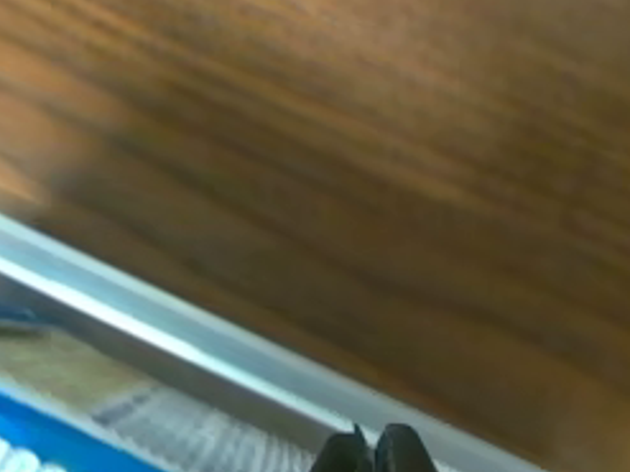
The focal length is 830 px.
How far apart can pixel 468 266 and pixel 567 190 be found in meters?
0.03

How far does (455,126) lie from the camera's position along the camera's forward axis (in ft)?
0.72

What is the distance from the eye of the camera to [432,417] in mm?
218

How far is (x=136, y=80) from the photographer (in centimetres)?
22.0

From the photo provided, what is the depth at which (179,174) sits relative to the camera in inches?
8.64

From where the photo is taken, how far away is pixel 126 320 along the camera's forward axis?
8.61 inches

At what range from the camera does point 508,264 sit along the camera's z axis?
0.718 feet

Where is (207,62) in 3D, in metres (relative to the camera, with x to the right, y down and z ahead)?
(-0.028, -0.046, 0.221)

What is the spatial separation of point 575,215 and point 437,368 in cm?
5.5

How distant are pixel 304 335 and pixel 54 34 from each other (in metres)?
0.10

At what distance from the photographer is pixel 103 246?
8.63 inches

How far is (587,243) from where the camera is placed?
0.22 meters

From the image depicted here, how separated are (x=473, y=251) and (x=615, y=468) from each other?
2.70 inches

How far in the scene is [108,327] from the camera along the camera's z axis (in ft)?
0.72

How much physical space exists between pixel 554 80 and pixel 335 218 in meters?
0.07

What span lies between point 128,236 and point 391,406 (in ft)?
0.27

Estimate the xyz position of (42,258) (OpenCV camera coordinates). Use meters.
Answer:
(-0.070, 0.006, 0.219)

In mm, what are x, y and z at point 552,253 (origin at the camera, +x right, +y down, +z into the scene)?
(64, 5, 219)
